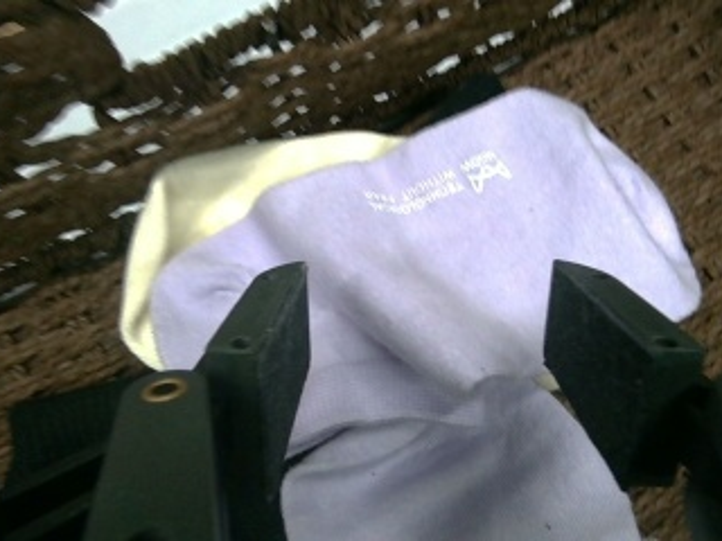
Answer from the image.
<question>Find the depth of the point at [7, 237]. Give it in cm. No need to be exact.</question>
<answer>15cm</answer>
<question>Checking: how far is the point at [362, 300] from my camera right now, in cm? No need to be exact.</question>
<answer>13cm</answer>
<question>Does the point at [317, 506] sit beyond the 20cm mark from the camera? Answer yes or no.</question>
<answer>No</answer>
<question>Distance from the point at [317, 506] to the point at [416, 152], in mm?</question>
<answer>103mm</answer>
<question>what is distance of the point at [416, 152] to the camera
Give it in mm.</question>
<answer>147mm</answer>
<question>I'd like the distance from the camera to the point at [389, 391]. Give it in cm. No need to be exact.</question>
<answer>12cm</answer>
